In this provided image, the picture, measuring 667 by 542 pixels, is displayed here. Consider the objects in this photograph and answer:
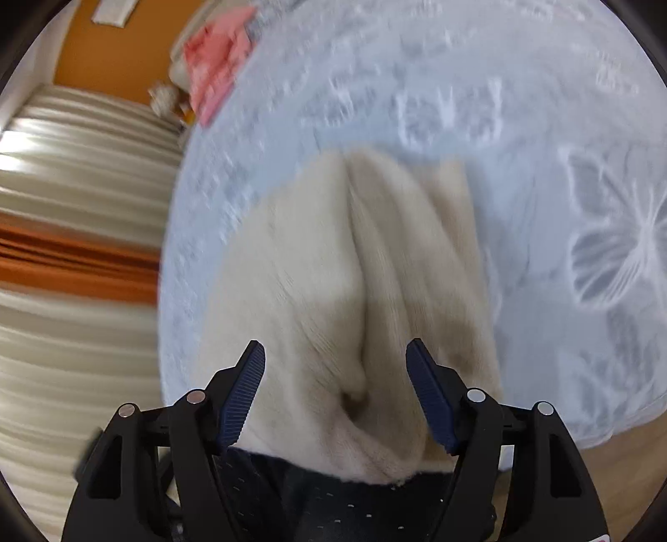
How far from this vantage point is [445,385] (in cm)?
8.0

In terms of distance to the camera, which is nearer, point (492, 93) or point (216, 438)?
point (216, 438)

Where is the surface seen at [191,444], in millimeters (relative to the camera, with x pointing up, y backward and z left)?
(-44, -52, 39)

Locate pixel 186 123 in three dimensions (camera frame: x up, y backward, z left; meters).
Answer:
(1.309, -1.591, 1.237)

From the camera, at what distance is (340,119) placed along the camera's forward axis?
288 millimetres

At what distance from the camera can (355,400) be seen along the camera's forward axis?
0.152 m

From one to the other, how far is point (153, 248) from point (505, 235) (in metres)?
1.858

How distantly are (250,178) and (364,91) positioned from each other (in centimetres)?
26.2

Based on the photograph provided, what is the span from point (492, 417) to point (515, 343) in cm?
10.4

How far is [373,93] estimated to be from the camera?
25.6cm

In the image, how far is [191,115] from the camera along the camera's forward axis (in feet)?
5.064

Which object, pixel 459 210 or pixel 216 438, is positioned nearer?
pixel 216 438

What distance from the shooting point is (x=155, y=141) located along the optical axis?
5.256ft

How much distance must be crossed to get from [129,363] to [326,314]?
154.2 cm

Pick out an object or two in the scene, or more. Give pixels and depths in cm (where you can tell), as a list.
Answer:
- striped curtain [62, 208]
- sweater [333, 271]: 16.4 cm

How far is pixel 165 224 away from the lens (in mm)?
1545

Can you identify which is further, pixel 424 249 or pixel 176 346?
pixel 176 346

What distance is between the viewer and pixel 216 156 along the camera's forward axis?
2.078ft
